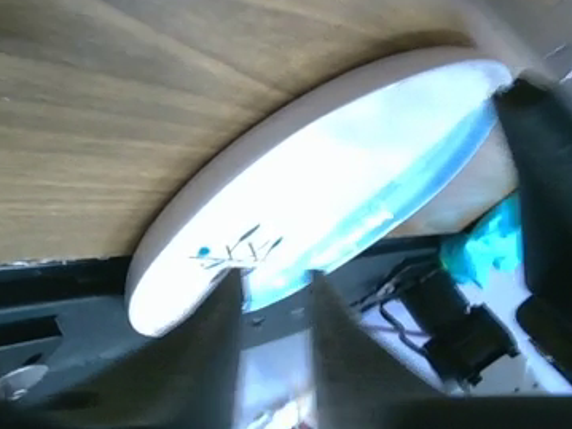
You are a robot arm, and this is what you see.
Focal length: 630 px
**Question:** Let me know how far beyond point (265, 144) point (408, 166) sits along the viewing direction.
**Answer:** 126mm

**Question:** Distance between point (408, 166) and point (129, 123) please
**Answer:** 195mm

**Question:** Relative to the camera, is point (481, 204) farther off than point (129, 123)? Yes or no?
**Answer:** yes

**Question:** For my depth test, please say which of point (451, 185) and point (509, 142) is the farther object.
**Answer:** point (451, 185)

